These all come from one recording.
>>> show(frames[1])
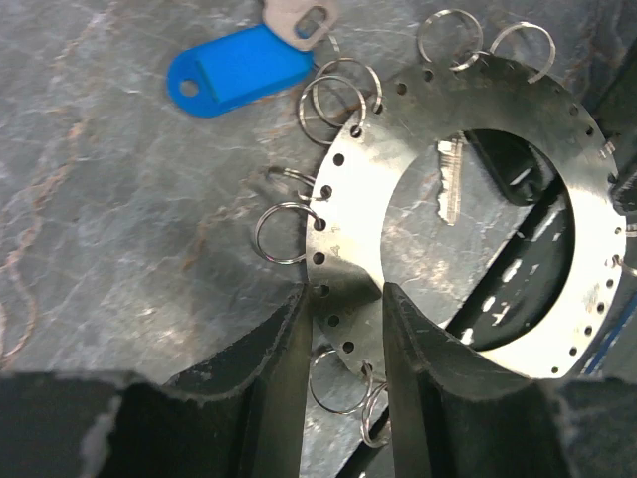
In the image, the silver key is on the right.
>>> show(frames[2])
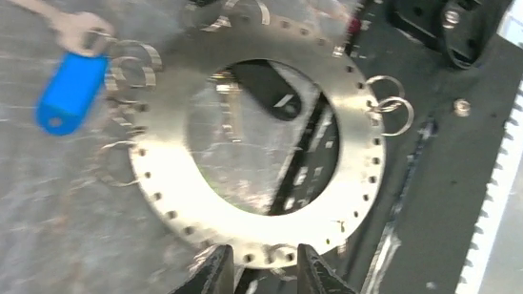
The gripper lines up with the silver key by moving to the left.
